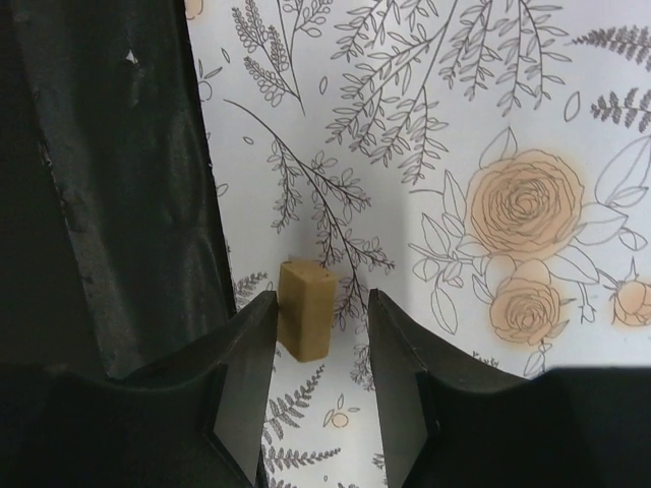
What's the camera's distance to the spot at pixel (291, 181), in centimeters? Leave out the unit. 15.0
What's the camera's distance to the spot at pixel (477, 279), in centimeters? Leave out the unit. 15.2
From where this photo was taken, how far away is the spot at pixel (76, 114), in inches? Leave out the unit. 6.0
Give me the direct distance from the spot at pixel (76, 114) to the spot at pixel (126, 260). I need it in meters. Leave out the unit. 0.060
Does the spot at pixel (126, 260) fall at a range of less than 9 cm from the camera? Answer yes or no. No.
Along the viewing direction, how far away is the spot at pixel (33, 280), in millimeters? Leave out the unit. 176
